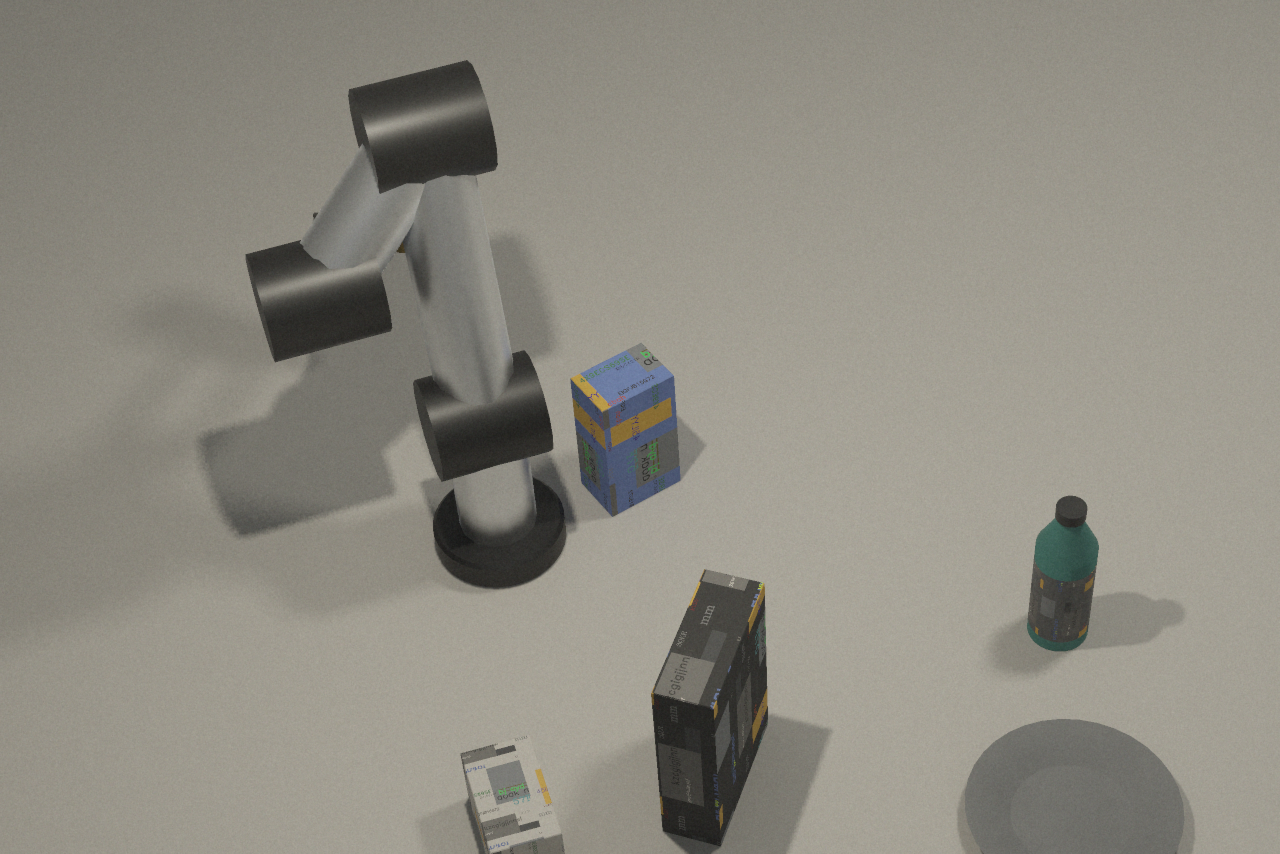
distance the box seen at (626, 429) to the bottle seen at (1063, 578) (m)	0.48
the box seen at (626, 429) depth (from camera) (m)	2.42
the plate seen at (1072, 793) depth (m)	2.22
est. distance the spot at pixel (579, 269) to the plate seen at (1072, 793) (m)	0.92
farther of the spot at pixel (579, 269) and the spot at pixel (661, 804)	spot at pixel (579, 269)
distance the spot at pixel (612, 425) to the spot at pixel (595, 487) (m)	0.12
